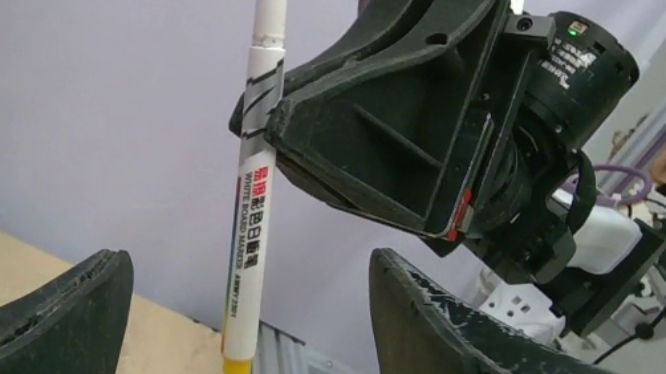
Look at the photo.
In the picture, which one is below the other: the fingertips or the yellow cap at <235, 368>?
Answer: the yellow cap at <235, 368>
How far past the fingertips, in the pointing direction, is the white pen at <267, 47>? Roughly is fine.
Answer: 4 centimeters
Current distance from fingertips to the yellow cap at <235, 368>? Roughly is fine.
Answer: 4 centimeters
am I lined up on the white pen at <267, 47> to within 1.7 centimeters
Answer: no
